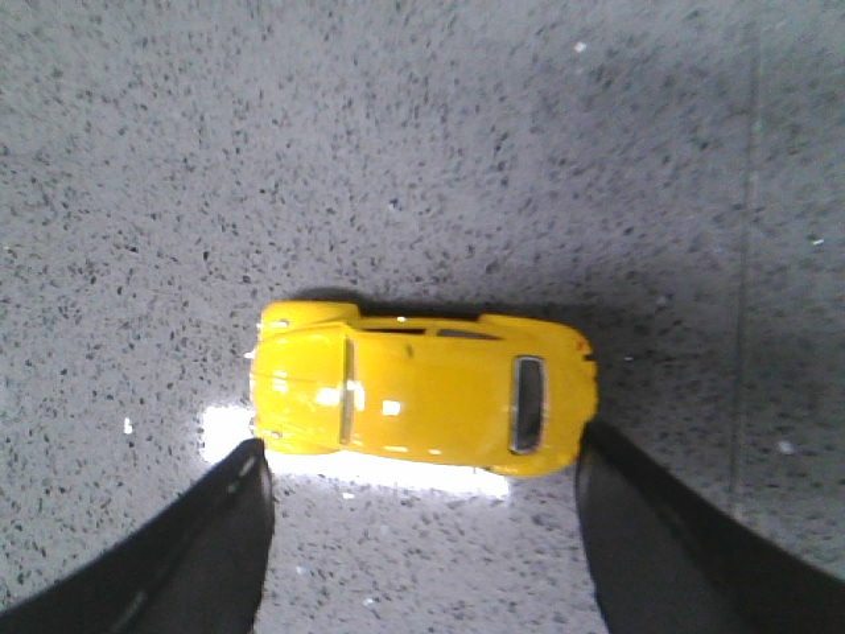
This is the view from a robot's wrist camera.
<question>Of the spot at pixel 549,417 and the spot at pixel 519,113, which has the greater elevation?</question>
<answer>The spot at pixel 549,417</answer>
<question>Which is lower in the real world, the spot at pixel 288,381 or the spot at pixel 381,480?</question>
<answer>The spot at pixel 381,480</answer>
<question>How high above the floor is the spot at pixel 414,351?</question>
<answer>3.6 cm</answer>
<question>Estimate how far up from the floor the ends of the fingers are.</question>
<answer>9.3 cm</answer>
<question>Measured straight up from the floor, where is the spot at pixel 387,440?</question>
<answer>3.5 cm</answer>
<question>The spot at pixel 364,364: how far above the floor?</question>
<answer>3.4 cm</answer>
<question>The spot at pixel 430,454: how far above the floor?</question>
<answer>3.6 cm</answer>
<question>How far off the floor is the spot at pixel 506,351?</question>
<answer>3.2 cm</answer>
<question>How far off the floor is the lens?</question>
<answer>20.9 cm</answer>
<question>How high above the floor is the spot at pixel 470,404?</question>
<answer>3.6 cm</answer>
